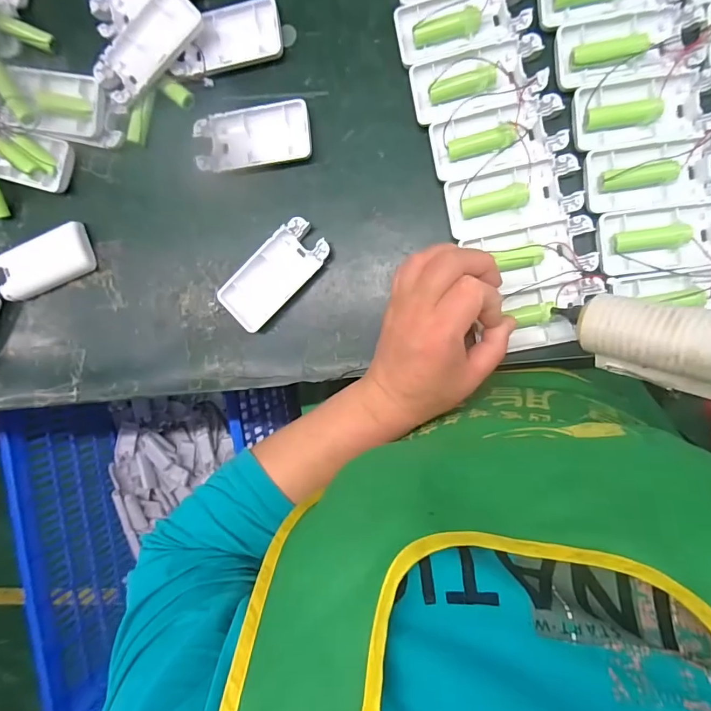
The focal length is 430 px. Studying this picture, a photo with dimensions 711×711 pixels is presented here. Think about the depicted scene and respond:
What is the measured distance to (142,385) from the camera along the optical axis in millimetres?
379

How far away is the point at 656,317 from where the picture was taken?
0.250 meters

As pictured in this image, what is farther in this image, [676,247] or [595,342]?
[676,247]

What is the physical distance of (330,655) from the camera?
7.21 inches

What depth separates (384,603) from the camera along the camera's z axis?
0.600 ft

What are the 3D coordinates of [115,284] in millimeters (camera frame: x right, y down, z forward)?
(-209, -62, 375)

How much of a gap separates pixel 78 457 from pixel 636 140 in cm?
109.4

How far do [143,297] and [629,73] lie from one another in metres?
0.409

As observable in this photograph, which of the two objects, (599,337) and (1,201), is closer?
(599,337)

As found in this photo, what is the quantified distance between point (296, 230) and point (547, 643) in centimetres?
29.8

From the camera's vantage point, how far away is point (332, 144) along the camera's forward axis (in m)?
0.344

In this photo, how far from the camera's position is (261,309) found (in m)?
0.347

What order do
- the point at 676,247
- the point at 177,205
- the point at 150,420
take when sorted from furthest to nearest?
the point at 150,420 > the point at 177,205 > the point at 676,247

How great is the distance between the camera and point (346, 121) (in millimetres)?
344

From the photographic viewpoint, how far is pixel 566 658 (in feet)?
0.541

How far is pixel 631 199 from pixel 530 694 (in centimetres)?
31.8

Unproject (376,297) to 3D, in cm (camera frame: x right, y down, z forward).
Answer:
(1.7, -4.7, 34.8)

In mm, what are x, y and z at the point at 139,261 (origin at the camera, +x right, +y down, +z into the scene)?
(-187, -81, 372)

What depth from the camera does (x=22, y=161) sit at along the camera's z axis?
36.0cm

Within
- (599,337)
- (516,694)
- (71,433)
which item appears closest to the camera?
(516,694)

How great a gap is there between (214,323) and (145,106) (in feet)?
0.600

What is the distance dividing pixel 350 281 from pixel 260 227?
87 mm

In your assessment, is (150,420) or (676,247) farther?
(150,420)
